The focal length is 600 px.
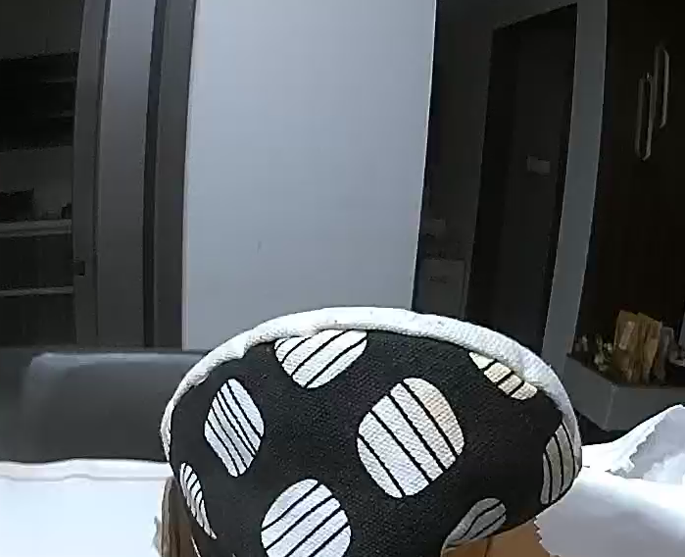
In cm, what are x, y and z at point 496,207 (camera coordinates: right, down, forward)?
(91.4, -45.1, 354.5)

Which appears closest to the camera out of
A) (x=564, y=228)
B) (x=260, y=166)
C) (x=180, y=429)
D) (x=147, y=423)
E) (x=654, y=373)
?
(x=180, y=429)

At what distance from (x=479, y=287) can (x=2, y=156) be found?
3042mm

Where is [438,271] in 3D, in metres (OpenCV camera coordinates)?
(0.596, -0.056, 3.746)

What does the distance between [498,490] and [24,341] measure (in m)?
3.56

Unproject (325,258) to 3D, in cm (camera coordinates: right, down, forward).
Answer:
(-4.1, -5.1, 151.4)

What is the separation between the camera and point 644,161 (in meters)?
2.50

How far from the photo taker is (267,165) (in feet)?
4.73

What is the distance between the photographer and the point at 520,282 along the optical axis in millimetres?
3217

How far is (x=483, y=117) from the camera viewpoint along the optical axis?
12.095 ft

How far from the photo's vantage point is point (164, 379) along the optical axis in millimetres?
709

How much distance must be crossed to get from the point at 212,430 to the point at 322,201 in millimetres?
1395

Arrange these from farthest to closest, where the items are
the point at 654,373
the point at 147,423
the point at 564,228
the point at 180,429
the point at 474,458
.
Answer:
1. the point at 564,228
2. the point at 654,373
3. the point at 147,423
4. the point at 180,429
5. the point at 474,458

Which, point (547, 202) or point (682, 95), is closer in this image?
point (682, 95)

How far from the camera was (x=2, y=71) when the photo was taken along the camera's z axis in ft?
10.05

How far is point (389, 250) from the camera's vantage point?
60.98 inches

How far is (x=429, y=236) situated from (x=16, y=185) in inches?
103.44

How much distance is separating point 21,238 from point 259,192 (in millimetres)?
2280

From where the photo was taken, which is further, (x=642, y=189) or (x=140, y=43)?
(x=642, y=189)

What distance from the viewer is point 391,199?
5.003 ft

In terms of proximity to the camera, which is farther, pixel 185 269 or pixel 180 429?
pixel 185 269

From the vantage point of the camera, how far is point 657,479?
14.8cm

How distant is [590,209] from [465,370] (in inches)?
106.47
